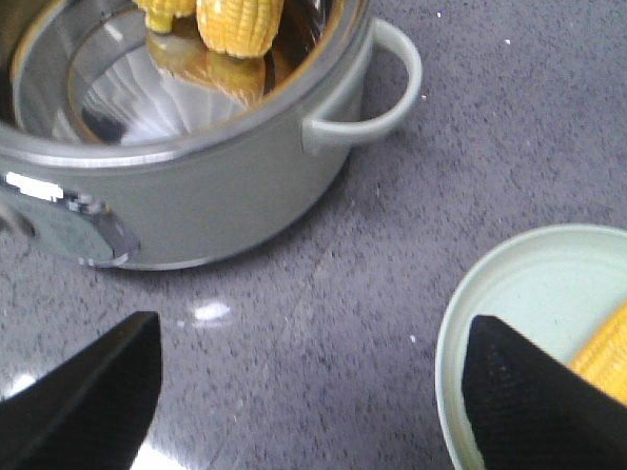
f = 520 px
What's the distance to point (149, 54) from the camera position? 13.4 in from the camera.
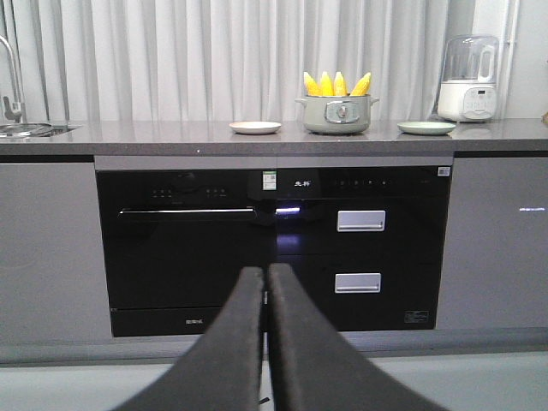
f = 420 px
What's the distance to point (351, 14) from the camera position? 73.1 in from the camera.
